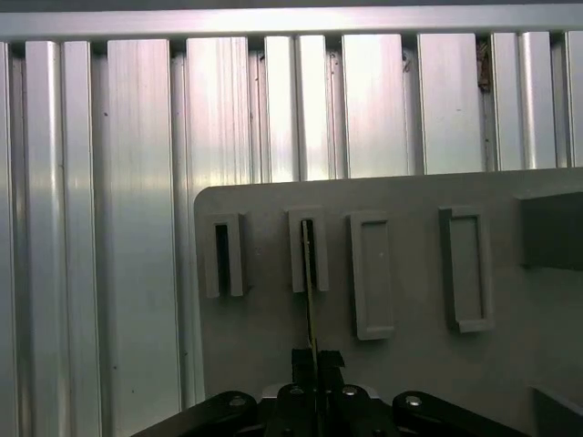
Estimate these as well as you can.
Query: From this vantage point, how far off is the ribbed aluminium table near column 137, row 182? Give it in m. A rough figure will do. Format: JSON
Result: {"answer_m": 0.18}
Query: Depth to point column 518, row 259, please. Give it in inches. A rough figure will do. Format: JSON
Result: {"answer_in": 7}
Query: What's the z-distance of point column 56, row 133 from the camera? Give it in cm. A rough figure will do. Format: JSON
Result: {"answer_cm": 18}
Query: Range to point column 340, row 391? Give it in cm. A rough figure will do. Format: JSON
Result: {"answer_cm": 12}
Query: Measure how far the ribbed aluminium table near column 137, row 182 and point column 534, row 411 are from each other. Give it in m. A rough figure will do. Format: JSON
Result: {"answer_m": 0.23}
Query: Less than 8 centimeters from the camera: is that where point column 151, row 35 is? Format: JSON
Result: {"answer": false}
